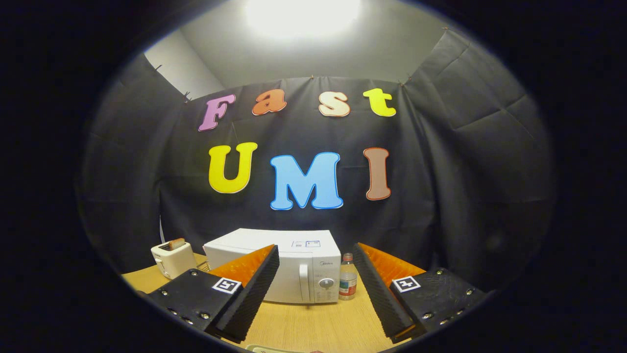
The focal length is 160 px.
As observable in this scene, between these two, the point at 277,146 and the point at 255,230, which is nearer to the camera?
the point at 255,230

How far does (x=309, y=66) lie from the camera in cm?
160.3

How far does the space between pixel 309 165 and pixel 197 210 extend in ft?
2.379

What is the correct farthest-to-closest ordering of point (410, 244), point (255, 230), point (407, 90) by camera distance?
point (407, 90)
point (410, 244)
point (255, 230)

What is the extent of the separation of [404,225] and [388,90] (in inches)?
39.22

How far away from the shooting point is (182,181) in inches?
29.52

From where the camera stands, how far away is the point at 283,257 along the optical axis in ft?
1.170

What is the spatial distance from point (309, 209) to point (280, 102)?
750 millimetres

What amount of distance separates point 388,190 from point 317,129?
528 millimetres

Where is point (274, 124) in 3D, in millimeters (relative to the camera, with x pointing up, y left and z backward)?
(381, 250, -841)

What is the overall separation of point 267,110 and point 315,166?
523 millimetres

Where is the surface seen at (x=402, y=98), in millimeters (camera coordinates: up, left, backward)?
(633, -560, -806)

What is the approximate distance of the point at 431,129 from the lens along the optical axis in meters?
0.660

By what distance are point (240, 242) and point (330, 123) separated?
775 millimetres

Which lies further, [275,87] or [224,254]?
[275,87]

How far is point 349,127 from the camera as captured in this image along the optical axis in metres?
0.821

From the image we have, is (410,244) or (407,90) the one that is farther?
(407,90)

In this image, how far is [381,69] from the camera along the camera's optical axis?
1.475 meters

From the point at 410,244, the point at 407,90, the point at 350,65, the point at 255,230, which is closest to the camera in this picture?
the point at 255,230

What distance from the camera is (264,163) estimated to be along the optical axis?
2.656ft

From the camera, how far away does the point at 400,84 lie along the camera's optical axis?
0.842 meters

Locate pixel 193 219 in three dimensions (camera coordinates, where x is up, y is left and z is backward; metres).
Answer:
(-0.251, 0.746, -0.725)

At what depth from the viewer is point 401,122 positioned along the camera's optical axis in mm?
788
